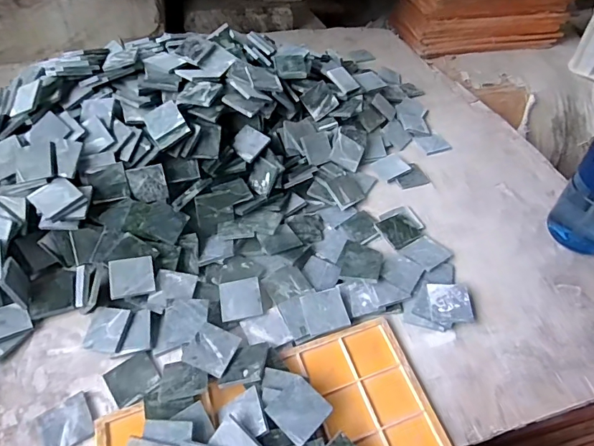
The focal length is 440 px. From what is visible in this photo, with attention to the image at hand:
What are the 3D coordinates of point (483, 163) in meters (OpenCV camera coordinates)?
(0.303, -0.098, 0.698)

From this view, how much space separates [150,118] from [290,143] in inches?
7.90

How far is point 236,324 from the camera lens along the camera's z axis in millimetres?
525

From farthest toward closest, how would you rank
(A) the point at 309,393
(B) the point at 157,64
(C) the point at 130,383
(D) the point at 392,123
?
(D) the point at 392,123 > (B) the point at 157,64 > (C) the point at 130,383 > (A) the point at 309,393

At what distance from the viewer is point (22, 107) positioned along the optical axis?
600 mm

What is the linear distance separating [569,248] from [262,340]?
0.431 metres

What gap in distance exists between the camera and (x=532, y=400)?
46.4 cm

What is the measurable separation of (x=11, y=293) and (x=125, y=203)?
0.538 ft

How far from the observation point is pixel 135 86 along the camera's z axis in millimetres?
622

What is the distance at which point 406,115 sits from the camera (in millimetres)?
758

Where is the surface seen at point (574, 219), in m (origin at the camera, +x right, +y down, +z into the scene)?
(0.381, -0.006, 0.588)

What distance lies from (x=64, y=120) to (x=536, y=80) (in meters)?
0.893

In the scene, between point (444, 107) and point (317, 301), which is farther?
point (444, 107)

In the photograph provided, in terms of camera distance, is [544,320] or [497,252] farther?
[497,252]

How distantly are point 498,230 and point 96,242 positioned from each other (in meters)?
0.538

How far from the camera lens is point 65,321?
1.797 feet

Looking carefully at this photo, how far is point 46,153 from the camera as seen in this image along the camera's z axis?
566 millimetres

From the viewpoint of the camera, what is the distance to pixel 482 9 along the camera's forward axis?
90.5cm

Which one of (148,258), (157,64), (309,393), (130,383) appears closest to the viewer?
(309,393)

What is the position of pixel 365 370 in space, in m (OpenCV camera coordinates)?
(0.076, 0.160, 0.484)

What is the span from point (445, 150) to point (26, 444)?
675mm

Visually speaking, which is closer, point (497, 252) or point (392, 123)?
point (497, 252)

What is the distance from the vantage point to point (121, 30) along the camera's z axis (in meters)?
0.940
